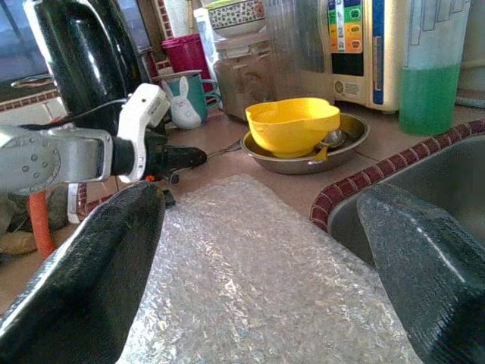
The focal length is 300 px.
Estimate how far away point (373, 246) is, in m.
0.09
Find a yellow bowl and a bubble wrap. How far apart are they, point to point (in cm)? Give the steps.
Yellow bowl: at (286, 128), depth ≈ 36.6 cm
Bubble wrap: at (250, 284), depth ≈ 21.1 cm
Offset in the image plane ≈ 14.2 cm
Depth offset = 36.6 - 21.1 = 15.5 cm
Distance = √(offset in the image plane² + depth offset²) = √(14.2² + 15.5²) = 21.0 cm
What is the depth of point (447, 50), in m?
0.34
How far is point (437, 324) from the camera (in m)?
0.06
